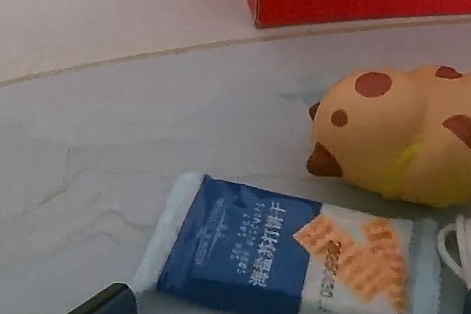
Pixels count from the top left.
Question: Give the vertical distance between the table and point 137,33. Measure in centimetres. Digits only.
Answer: 0.0

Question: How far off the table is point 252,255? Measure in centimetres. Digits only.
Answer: 1.5

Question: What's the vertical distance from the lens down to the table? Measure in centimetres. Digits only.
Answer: 15.5

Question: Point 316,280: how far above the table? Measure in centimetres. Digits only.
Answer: 1.6

